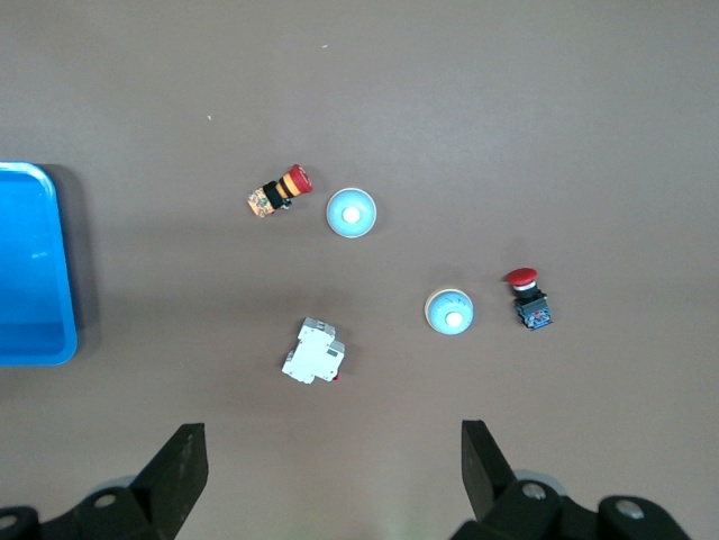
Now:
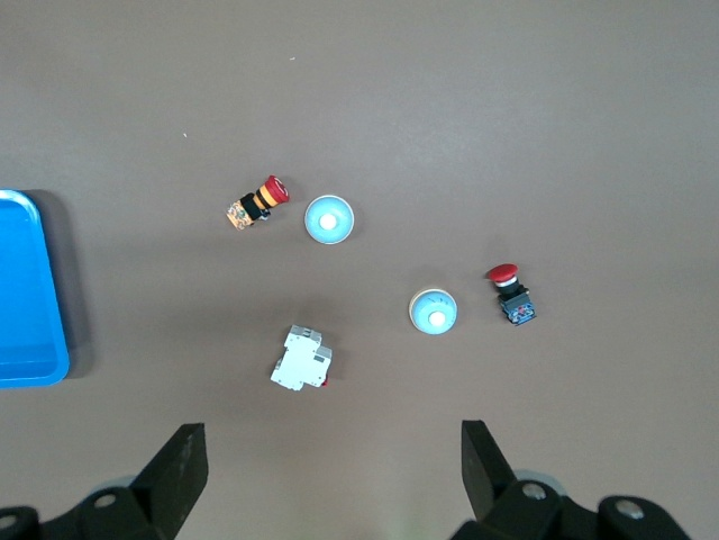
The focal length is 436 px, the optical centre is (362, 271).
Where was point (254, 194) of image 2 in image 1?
[277, 182]
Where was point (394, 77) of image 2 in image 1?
[427, 71]
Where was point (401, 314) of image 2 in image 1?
[417, 312]
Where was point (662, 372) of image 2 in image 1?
[671, 384]
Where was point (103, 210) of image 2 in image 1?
[121, 190]
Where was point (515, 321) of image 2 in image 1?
[530, 325]
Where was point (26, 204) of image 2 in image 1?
[42, 178]
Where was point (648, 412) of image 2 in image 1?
[654, 423]
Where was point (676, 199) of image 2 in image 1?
[699, 213]
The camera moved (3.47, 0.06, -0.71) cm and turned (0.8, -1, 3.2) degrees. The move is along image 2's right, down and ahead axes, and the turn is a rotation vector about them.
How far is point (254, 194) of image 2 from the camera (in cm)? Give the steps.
Match in image 1: (277, 182)
Lens distortion: small
Without the rotation = (277, 182) rotated by (-0.8, 1, -3.2) degrees = (280, 193)
Disparity in x = 280 - 254 = 26 px
Pixels from centre = 280 - 362 = -82 px
Depth = (focal length × move right - pixels from centre × move ahead) / disparity = (436 × 3.47 - (-82) × (-0.71)) / 26 = (1512.92 - 58.22) / 26 = 1454.7 / 26 = 56.0 cm
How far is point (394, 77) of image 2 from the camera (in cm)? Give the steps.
Match in image 1: (427, 71)
Lens distortion: small
Without the rotation = (427, 71) rotated by (-0.8, 1, -3.2) degrees = (423, 74)
Disparity in x = 423 - 394 = 29 px
Pixels from centre = 423 - 362 = 61 px
Depth = (focal length × move right - pixels from centre × move ahead) / disparity = (436 × 3.47 - 61 × (-0.71)) / 29 = (1512.92 - (-43.31)) / 29 = 1556.23 / 29 = 53.7 cm
